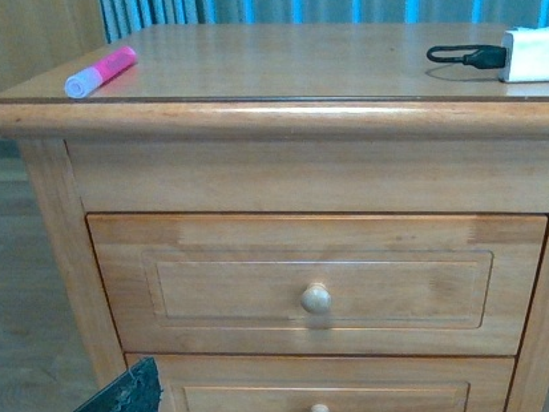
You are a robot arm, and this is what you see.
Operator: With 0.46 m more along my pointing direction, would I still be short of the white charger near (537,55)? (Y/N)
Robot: N
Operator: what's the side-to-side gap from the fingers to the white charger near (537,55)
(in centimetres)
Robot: The arm's lateral step to align the jaws with the white charger near (537,55) is 15.5 cm right.
